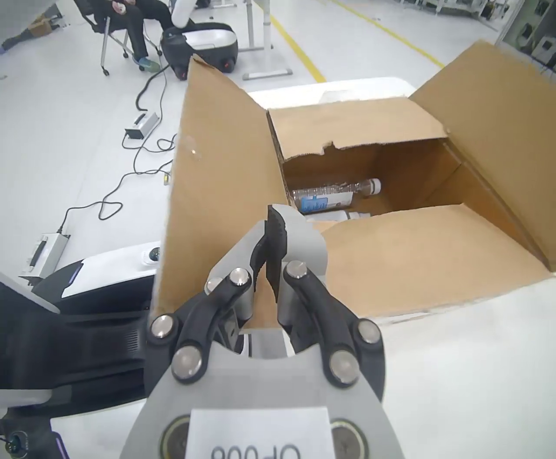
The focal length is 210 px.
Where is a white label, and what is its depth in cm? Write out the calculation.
Pixel: (258, 433)
Opposite edges: (188, 432), (332, 432)
Size in pixels = 332 - 188 = 144 px
Actual size: about 3.3 cm
Depth = focal length * actual size / size in pixels = 210 * 3.3 / 144 = 4.8 cm
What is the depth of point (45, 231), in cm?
109.7
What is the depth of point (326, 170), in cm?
38.0
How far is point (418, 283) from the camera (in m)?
0.175
